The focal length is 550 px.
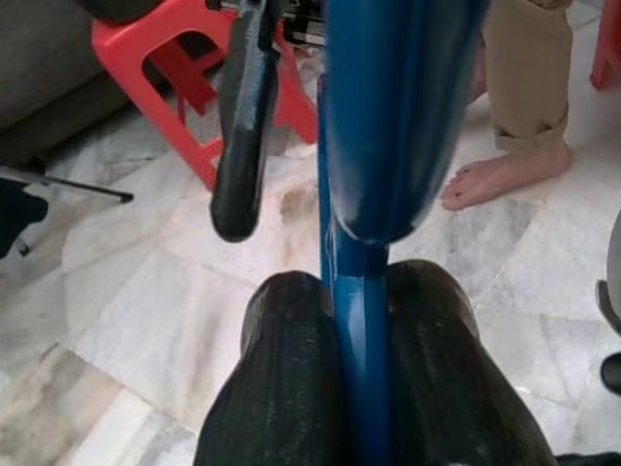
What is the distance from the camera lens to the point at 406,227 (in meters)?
0.067

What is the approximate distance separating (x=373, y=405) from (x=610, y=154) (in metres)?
1.002

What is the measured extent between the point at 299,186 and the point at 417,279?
1123mm

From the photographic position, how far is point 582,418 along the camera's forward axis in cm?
75.9

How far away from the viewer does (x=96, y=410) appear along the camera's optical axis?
3.843 feet

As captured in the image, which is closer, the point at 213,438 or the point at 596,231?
the point at 213,438

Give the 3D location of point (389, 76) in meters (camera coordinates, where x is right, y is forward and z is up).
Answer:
(0.009, 0.061, 0.017)

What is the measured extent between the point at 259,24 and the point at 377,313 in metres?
0.144

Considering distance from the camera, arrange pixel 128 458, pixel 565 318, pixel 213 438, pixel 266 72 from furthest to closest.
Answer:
pixel 128 458 > pixel 565 318 > pixel 266 72 > pixel 213 438

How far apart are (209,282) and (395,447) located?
1.153 m

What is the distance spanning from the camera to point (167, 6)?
0.971 meters

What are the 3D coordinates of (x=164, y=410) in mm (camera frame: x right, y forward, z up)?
(-299, 1089, -364)

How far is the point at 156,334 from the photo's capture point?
1.191 metres

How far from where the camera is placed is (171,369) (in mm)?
1130

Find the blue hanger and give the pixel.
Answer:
(393,91)

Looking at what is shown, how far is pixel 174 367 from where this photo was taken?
1.128 metres

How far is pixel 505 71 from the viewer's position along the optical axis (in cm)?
76.1

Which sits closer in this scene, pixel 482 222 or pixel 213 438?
pixel 213 438
